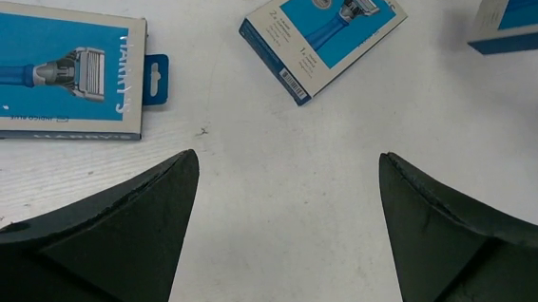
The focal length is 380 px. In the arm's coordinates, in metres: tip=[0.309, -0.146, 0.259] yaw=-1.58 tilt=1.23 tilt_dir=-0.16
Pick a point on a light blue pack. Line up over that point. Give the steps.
Light blue pack: at (74, 67)
Going straight down, the gripper lands at: (203, 204)
Offset right in the picture ≈ -0.124 m
Offset up in the picture ≈ 0.108 m
Picture right, in the arm's axes = (cos(yaw), sin(yaw)) = (cos(-1.58), sin(-1.58)) = (-0.009, -1.000)
Picture up, in the arm's axes = (-sin(yaw), cos(yaw)) = (1.000, -0.009)
Move = offset right × picture right + offset up × picture up = -0.124 × (-0.009, -1.000) + 0.108 × (1.000, -0.009) = (0.109, 0.123) m
Target = tip + move = (0.309, -0.146) + (0.109, 0.123) = (0.418, -0.023) m
Length of the move = √(0.109² + 0.123²) = 0.164 m
Lined up already (within 0.02 m)? 0.164 ≥ 0.02, so no
